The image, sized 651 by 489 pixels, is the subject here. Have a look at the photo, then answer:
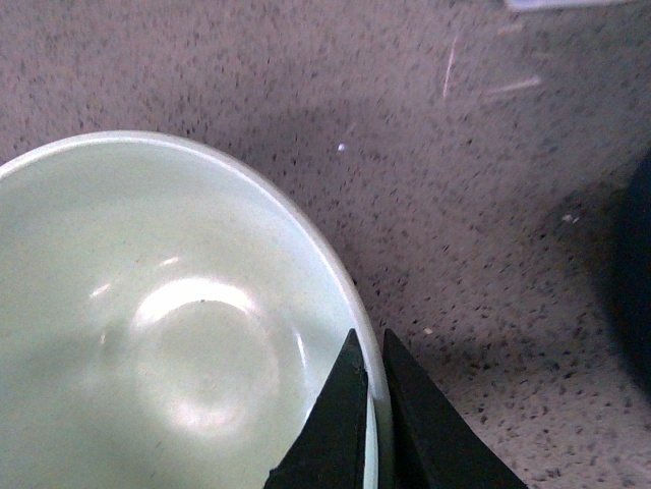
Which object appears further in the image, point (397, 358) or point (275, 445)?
point (275, 445)

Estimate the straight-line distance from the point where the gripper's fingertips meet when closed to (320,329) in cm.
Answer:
2.7

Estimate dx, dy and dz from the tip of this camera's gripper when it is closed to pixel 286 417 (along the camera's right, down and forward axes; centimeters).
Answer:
(-2.0, 3.0, 2.7)

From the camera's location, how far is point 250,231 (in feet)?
0.408

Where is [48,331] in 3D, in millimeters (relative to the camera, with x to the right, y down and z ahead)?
(-91, 27, 131)

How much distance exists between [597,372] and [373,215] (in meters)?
0.087

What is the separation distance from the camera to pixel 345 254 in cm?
14.2

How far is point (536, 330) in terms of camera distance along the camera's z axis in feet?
0.426

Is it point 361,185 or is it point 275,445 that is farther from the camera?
point 361,185

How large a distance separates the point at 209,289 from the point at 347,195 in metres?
0.059

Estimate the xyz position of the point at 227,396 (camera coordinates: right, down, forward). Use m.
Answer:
(-0.032, 0.048, 0.132)

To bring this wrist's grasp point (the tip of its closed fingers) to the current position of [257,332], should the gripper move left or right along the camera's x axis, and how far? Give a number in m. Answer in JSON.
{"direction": "left", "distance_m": 0.030}

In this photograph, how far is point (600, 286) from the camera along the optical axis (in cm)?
13.0

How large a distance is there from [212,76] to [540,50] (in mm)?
130

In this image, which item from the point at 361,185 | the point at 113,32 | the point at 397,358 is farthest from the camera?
the point at 113,32

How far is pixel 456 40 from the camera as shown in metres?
0.157

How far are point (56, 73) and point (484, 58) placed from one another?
0.610 ft

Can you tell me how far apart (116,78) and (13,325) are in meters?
0.112

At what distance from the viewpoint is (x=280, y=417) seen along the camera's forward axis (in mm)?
127

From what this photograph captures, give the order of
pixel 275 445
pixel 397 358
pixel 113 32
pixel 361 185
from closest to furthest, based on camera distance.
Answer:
pixel 397 358, pixel 275 445, pixel 361 185, pixel 113 32

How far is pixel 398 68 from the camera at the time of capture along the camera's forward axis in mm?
159

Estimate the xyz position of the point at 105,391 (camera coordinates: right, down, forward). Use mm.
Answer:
(-76, 49, 137)

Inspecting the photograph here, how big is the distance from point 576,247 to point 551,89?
0.059m

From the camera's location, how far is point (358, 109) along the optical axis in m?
0.157

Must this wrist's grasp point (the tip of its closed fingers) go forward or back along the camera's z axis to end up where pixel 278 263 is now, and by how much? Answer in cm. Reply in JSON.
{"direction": "forward", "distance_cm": 2.7}

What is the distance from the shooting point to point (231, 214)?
0.398ft

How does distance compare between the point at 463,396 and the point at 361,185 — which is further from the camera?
the point at 361,185
